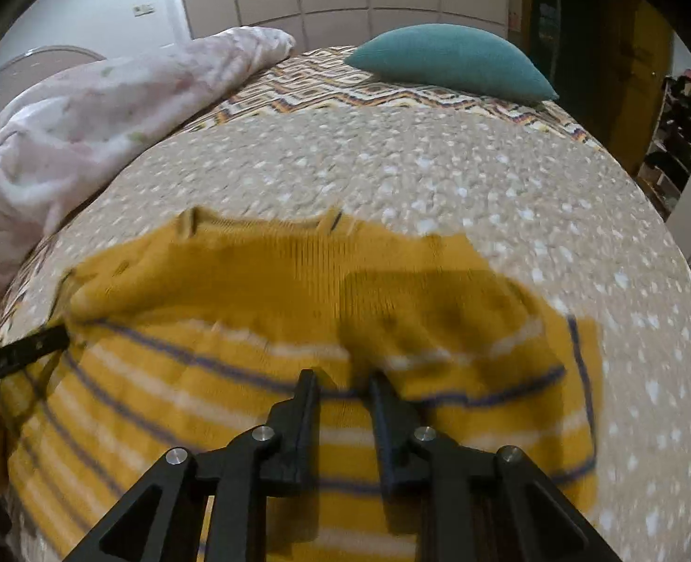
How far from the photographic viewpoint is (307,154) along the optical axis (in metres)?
0.282

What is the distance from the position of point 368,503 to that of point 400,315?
0.233 feet

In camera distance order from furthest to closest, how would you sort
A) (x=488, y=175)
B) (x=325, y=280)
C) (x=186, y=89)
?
(x=186, y=89) → (x=488, y=175) → (x=325, y=280)

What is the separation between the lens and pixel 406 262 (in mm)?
123

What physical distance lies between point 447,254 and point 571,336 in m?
0.074

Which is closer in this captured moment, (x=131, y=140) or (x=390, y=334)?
(x=390, y=334)

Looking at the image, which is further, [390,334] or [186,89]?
[186,89]

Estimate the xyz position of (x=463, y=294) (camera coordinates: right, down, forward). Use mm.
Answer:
(48, 5, 109)

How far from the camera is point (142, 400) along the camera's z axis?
0.105 m

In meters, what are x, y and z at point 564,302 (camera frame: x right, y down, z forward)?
(0.140, 0.011, 0.145)

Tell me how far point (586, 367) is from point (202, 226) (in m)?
0.256

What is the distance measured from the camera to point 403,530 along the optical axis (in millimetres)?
69

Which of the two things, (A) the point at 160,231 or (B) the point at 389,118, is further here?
(B) the point at 389,118

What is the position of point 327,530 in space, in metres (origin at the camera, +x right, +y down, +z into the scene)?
(-0.006, 0.084, 0.071)

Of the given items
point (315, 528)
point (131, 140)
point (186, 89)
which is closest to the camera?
point (315, 528)

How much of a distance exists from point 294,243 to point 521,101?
584 mm

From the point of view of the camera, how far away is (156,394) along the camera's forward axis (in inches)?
4.21

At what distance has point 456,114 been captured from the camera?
334 mm

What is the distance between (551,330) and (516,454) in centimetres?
7.2

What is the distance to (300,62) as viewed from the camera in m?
0.765

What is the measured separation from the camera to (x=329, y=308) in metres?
0.120

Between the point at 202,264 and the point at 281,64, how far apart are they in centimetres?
101.0

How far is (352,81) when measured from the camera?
0.519m
